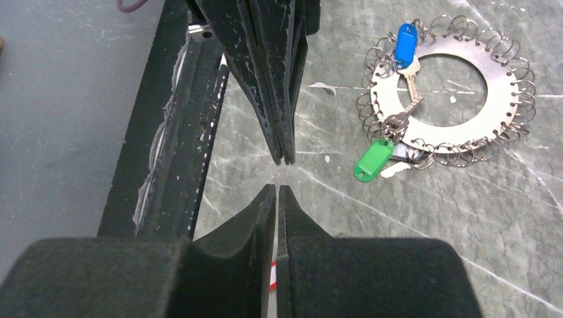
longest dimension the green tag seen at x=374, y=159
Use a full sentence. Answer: The actual length of the green tag seen at x=374, y=159 is close to 4.9 centimeters.
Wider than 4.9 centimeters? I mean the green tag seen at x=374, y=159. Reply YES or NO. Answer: NO
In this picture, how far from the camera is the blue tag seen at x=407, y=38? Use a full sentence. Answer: The camera is separated from the blue tag seen at x=407, y=38 by 30.2 centimeters.
